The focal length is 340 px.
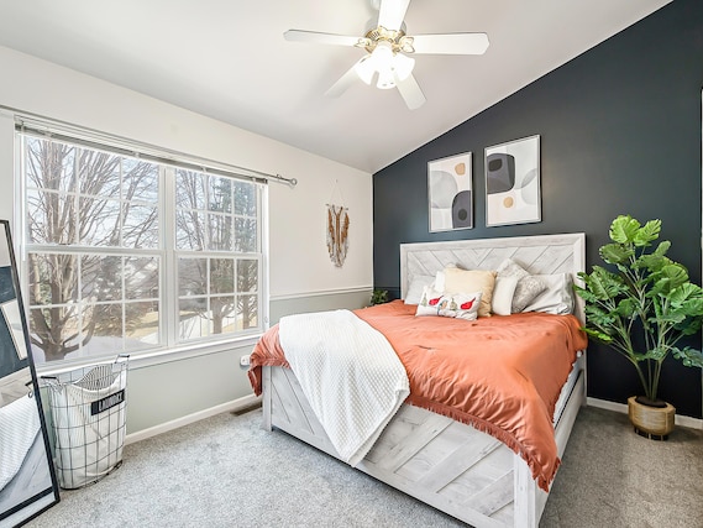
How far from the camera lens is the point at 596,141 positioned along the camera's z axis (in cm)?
282

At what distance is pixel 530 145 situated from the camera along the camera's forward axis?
3.14 m

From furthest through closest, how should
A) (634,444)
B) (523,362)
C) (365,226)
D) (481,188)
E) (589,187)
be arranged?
(365,226) → (481,188) → (589,187) → (634,444) → (523,362)

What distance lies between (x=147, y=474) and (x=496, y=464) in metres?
1.97

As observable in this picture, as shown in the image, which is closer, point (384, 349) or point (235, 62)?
point (384, 349)

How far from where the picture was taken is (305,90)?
279 cm

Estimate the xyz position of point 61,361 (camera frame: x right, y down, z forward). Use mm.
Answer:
(-1834, 619, 2228)

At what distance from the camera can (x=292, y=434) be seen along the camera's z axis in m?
2.37

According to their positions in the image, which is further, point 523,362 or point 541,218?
point 541,218

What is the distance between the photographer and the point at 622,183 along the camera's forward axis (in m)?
2.69

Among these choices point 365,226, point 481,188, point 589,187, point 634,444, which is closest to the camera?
point 634,444

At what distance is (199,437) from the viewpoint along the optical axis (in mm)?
2474

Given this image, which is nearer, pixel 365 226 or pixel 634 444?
pixel 634 444

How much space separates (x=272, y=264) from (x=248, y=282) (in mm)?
283

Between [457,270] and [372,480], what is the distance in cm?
198

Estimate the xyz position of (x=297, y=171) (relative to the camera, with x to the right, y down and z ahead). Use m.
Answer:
(-0.57, -0.98, 3.59)

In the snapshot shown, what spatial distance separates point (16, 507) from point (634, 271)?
13.2ft

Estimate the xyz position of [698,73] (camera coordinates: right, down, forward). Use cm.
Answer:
(258, -142, 236)

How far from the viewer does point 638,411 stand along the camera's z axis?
2.27 meters

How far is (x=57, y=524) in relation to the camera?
168 centimetres

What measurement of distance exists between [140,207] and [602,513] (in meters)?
3.39

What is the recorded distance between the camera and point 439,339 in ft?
6.24

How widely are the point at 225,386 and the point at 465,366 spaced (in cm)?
223
